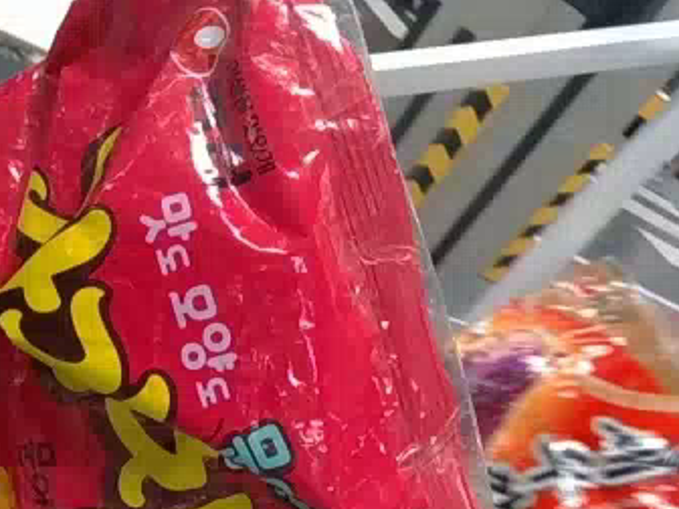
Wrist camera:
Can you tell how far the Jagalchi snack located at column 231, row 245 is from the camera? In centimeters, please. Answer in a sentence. The Jagalchi snack located at column 231, row 245 has a depth from the camera of 13.9 centimeters.
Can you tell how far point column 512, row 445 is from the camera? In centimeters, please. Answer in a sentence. Point column 512, row 445 has a depth from the camera of 35.4 centimeters.
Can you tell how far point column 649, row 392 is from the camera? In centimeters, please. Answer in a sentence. Point column 649, row 392 has a depth from the camera of 35.4 centimeters.
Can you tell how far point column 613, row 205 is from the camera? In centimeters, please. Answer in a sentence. Point column 613, row 205 has a depth from the camera of 44.2 centimeters.
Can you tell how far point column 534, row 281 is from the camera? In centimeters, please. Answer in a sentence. Point column 534, row 281 has a depth from the camera of 46.1 centimeters.
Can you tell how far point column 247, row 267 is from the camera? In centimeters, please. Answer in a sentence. Point column 247, row 267 has a depth from the camera of 14.0 centimeters.
